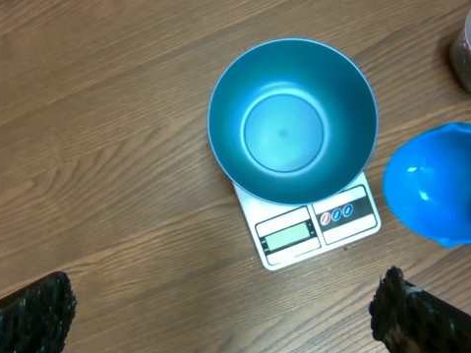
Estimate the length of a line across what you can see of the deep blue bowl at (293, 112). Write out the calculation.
Physical size ~ 16.8 cm
Edges: (207, 121), (377, 121)
Size in pixels = 377 - 207 = 170 px
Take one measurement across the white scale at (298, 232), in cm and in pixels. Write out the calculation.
Physical size ~ 15.2 cm
Edges: (250, 229), (369, 187)
Size in pixels = sqrt((369 - 250)**2 + (229 - 187)**2) = 126 px
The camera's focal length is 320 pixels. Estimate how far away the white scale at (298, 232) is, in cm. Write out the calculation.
Distance from the camera = focal length * physical size / size in pixels = 320 * 15.2 / 126 = 38.6 cm
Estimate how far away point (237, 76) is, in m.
0.338
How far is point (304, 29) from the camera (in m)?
0.426
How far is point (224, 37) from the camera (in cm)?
43.0
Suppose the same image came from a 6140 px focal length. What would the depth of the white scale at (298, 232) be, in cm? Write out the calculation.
Distance from the camera = focal length * physical size / size in pixels = 6140 * 15.2 / 126 = 740.7 cm
